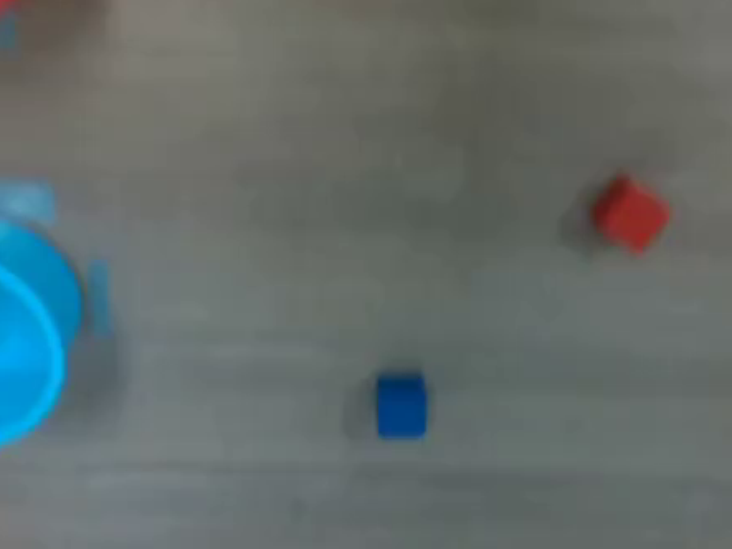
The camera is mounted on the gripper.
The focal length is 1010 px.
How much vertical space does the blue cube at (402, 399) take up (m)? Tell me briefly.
As it sits, the blue cube at (402, 399) is 0.028 meters tall.
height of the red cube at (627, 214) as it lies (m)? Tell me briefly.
As it sits, the red cube at (627, 214) is 0.026 meters tall.
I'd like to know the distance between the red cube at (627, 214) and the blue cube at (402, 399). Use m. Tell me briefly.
From the red cube at (627, 214) to the blue cube at (402, 399) it is 0.142 meters.
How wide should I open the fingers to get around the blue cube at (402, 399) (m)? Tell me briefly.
The blue cube at (402, 399) measures 0.025 meters across.
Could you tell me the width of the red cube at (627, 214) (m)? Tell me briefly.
For the red cube at (627, 214), the width is 0.034 meters.
